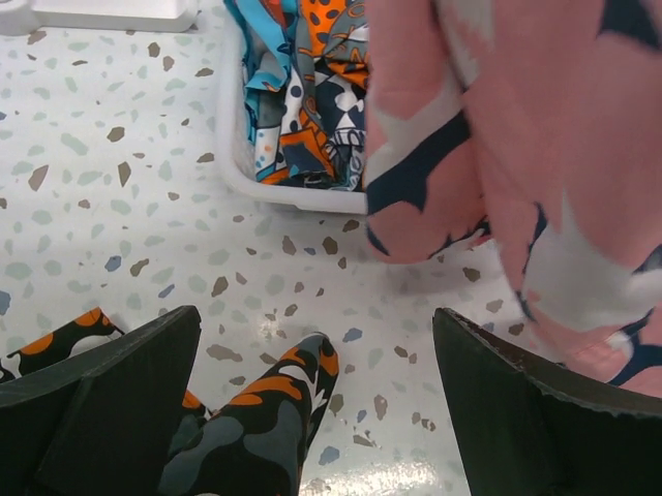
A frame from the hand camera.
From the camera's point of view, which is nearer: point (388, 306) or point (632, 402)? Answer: That would be point (632, 402).
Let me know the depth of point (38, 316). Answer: Depth: 33.5 cm.
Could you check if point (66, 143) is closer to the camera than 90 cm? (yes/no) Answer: yes
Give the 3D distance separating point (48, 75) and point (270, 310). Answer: It's about 33.4 cm.
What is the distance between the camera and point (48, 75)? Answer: Roughly 40.8 cm from the viewpoint.
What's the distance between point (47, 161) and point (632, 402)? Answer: Best guess: 46.5 cm.
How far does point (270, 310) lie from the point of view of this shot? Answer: 36.8 cm, roughly.
